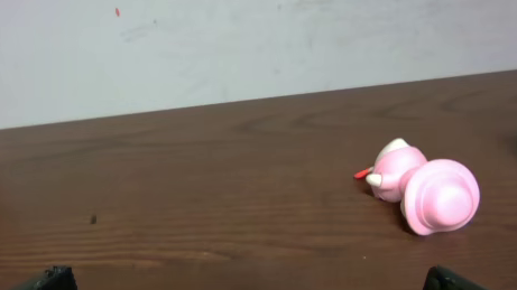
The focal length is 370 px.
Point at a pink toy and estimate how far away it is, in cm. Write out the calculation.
Position in the image: (435, 188)
Opposite edges: (383, 148), (466, 223)
Span in the image = sqrt((466 - 383)^2 + (223 - 148)^2) = 112 px
Real span: about 9.6 cm
Distance from the camera = focal length * real span / span in the image = 370 * 9.6 / 112 = 31.7 cm
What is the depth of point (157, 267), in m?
0.330
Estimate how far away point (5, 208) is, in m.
0.445
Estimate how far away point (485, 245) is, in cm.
30.0
